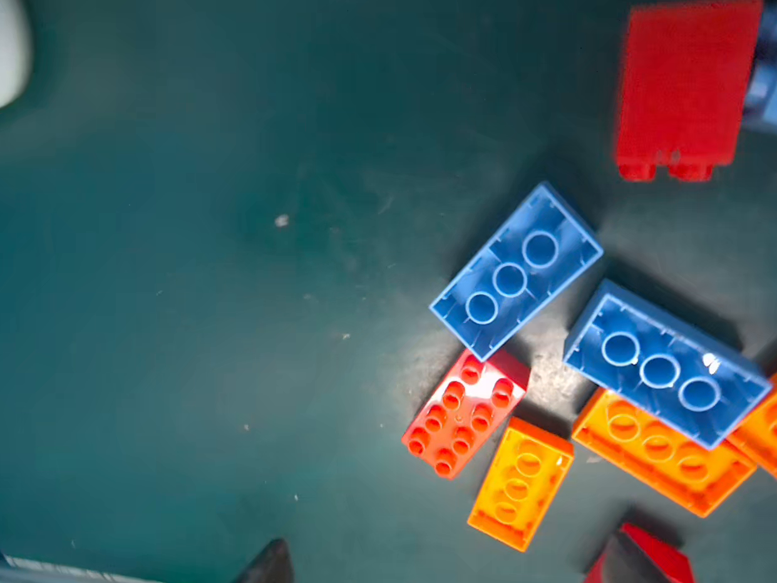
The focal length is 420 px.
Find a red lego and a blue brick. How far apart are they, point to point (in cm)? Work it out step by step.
Red lego: pixel (467, 409), depth ~ 18.9 cm
Blue brick: pixel (543, 247), depth ~ 15.8 cm
Gap across the image ~ 6.7 cm
Depth gap = 18.9 - 15.8 = 3.1 cm
Straight-line distance = sqrt(gap across the image**2 + depth gap**2) = sqrt(6.7**2 + 3.1**2) = 7.4 cm
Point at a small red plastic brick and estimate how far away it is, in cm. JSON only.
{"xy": [689, 49], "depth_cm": 11.8}
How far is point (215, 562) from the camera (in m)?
0.327
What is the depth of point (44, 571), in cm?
43.0
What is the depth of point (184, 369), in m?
0.263
